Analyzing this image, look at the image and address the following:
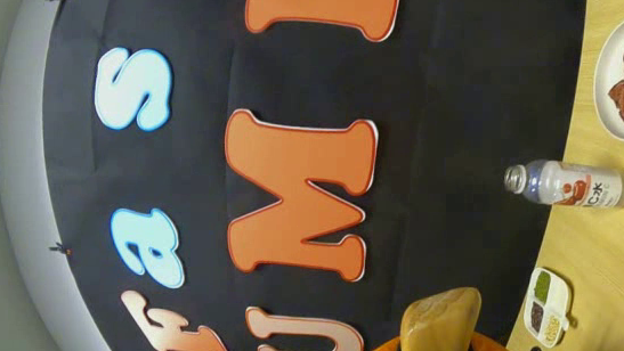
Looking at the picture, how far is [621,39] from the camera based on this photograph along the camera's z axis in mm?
371

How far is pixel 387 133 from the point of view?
677 mm

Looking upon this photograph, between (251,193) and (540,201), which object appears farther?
(251,193)

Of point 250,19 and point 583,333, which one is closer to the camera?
point 583,333

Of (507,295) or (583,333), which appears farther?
(507,295)

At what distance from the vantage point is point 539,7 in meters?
0.55

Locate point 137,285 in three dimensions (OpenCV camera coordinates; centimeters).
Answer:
(-52.4, 33.6, 91.6)

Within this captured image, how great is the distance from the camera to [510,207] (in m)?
0.67

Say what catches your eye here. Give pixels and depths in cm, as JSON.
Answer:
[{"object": "small dish", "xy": [548, 305], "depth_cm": 56.9}, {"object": "small bottle", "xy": [569, 186], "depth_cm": 38.4}]

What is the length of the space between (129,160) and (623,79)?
1.01m

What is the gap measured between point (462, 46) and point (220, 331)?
38.23 inches

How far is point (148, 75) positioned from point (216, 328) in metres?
0.72

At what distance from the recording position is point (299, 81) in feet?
2.24

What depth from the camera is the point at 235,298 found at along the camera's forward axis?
0.85 meters

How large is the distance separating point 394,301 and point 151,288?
65.8cm

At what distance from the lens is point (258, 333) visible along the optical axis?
877mm

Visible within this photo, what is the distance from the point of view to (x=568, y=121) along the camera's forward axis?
59.2cm

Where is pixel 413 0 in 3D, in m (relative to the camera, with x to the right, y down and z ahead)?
(0.167, -0.377, 0.599)
